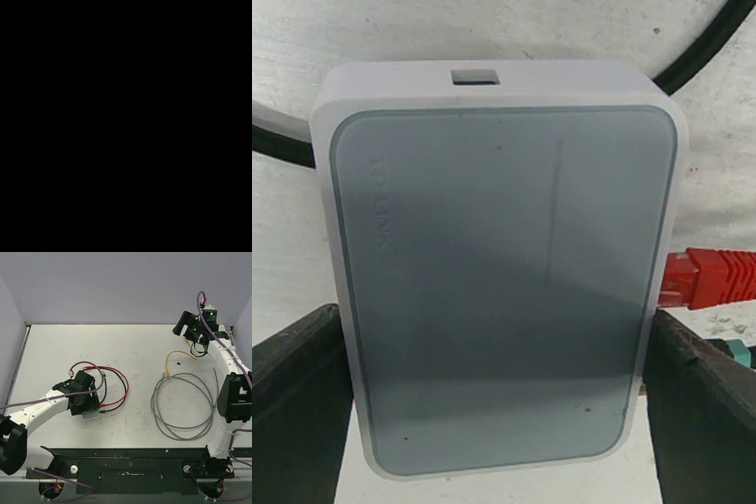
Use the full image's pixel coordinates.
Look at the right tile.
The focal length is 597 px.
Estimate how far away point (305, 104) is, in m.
0.158
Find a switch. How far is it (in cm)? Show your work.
Pixel: (496, 277)
Opposite edges: (334, 276), (669, 239)
Span in the image = √((669 - 334)² + (276 - 239)²) = 337 px
True span ≈ 6.9 cm
Depth = focal length · true span / span in the image = 597 · 6.9 / 337 = 12.2 cm
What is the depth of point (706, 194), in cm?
19.1
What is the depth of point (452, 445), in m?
0.149
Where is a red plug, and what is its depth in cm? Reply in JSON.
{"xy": [715, 275], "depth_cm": 14.5}
